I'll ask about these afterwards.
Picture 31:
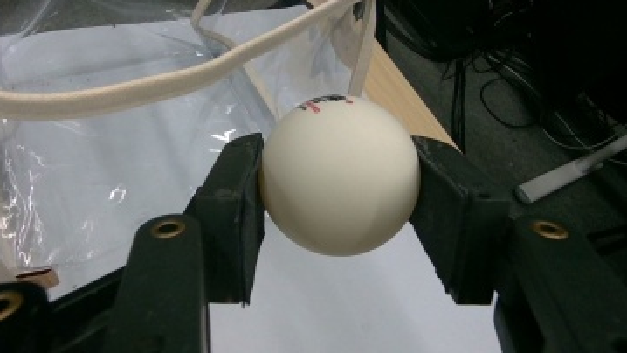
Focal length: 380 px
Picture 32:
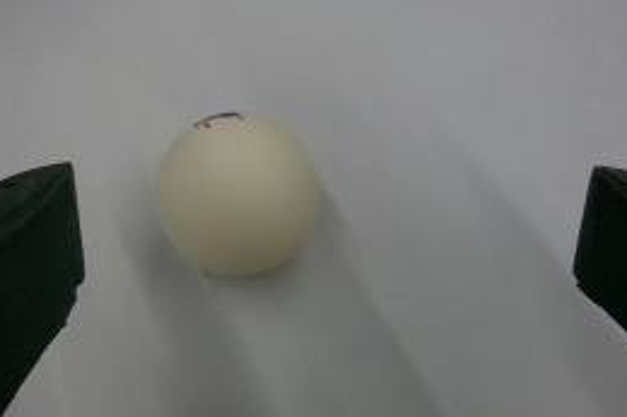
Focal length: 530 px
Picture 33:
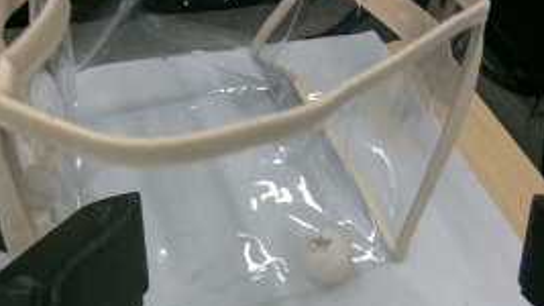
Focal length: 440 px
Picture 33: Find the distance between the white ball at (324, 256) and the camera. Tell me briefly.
Looks like 31.7 centimeters.

